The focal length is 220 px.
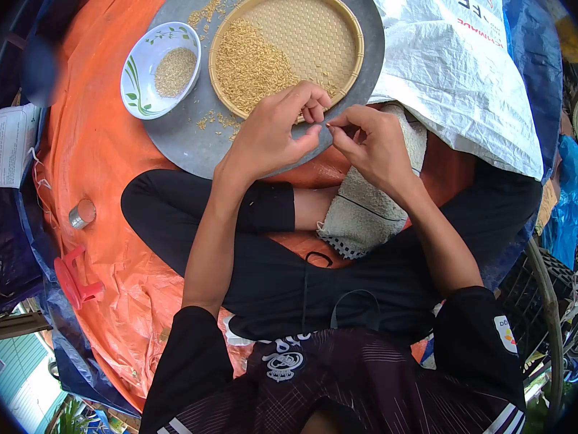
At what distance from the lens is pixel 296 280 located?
370mm

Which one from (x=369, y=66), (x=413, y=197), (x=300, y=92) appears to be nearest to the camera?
(x=300, y=92)

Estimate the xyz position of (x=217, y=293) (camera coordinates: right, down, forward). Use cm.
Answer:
(-11.1, 12.0, 32.3)

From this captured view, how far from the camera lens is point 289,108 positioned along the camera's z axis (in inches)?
7.96

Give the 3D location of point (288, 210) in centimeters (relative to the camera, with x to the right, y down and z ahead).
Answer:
(-0.1, -1.2, 37.1)

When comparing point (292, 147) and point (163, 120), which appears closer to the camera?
point (292, 147)

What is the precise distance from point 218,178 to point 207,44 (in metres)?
0.32

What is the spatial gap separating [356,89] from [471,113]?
18.9 centimetres

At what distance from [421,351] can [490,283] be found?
9.10 inches

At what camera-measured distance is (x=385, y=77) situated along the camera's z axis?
0.984 feet

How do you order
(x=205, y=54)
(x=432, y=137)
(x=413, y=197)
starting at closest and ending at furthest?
(x=413, y=197) → (x=205, y=54) → (x=432, y=137)

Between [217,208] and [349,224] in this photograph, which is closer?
[217,208]

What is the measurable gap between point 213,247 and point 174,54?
399 millimetres

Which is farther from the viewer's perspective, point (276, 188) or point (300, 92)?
point (276, 188)

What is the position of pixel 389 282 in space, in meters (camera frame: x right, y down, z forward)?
(0.184, 0.121, 0.368)

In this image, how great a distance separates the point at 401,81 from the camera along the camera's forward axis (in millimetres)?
287

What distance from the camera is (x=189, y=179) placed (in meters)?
0.38

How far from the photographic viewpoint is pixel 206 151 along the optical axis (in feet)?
1.28

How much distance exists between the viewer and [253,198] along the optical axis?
0.36 metres

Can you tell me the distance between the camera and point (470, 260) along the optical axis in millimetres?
242

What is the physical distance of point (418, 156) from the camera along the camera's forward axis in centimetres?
31.4

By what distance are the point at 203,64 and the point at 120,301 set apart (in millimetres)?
775

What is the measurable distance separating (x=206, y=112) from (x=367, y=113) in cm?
30.8
